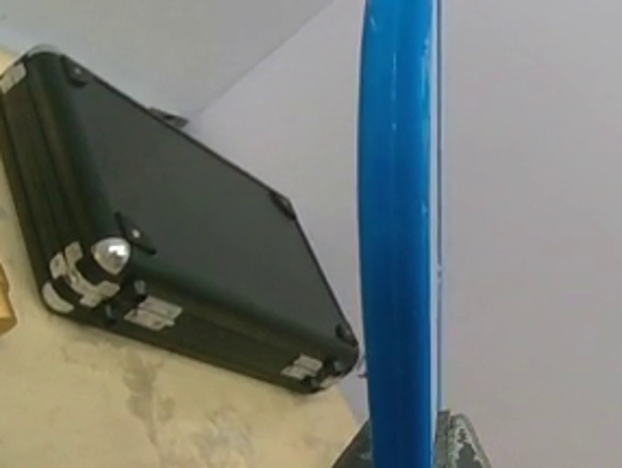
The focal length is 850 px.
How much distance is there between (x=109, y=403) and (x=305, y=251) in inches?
11.79

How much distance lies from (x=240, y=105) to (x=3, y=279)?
53.3 cm

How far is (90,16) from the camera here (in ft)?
2.60

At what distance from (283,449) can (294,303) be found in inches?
4.56

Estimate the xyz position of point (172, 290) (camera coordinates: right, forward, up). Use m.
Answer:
(-0.086, 0.568, -0.037)

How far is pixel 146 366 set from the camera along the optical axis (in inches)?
23.35

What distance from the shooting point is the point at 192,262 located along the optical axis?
0.60 m

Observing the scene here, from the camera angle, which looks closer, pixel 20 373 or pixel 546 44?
pixel 20 373

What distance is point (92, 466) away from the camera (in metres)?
0.49

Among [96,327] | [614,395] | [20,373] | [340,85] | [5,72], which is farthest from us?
[340,85]

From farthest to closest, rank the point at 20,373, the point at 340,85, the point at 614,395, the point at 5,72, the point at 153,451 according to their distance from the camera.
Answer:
the point at 340,85
the point at 614,395
the point at 5,72
the point at 153,451
the point at 20,373

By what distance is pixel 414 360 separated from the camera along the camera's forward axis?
7.7 centimetres

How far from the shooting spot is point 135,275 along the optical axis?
21.42 inches

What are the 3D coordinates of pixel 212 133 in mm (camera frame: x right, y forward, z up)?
(-106, 994, 110)

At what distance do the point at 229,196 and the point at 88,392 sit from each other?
0.25 m

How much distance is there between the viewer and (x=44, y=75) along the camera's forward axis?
24.83 inches

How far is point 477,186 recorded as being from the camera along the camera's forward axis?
843 millimetres

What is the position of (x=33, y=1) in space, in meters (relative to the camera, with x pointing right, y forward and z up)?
(-0.218, 0.747, 0.185)

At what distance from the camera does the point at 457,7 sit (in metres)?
0.89

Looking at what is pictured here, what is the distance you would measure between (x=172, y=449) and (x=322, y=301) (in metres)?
0.23

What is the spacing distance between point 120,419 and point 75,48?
1.323ft

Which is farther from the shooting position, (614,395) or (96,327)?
(614,395)

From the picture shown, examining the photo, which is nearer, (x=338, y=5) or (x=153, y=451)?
(x=153, y=451)
